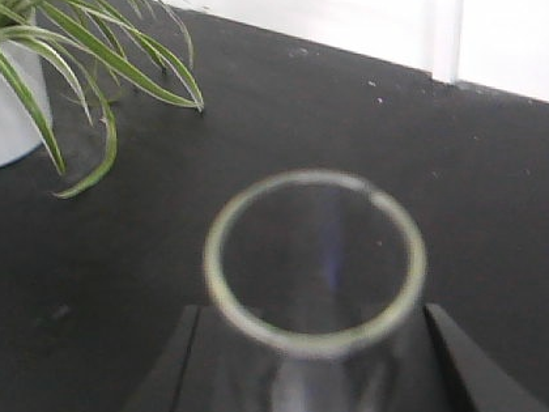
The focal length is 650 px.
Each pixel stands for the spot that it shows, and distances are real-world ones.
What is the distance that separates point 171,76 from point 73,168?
18.4 centimetres

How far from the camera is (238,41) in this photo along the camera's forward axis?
0.875 meters

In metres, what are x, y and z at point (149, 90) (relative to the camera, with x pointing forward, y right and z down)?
(0.741, -0.141, -0.131)

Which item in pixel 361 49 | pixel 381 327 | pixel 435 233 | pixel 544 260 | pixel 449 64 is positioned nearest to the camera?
pixel 381 327

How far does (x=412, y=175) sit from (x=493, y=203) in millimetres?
81

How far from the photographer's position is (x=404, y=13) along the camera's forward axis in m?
0.752

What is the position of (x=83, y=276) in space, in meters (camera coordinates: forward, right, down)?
(0.548, -0.157, 0.058)

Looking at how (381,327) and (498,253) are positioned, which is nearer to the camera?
(381,327)

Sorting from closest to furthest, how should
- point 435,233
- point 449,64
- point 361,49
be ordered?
1. point 435,233
2. point 449,64
3. point 361,49

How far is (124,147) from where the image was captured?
27.45 inches

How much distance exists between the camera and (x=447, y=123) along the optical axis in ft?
2.235

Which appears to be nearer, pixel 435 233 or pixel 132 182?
pixel 435 233

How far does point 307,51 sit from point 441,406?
30.66 inches

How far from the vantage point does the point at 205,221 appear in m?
0.589

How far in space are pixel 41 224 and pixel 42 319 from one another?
0.399 feet

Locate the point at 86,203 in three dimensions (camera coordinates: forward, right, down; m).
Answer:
(0.626, -0.177, -0.003)

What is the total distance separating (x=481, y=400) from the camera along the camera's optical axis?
86 mm

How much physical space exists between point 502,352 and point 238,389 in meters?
0.405

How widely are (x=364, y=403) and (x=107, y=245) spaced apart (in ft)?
1.682

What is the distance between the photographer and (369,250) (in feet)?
0.340

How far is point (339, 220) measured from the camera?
0.108 metres

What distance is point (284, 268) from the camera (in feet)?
0.350
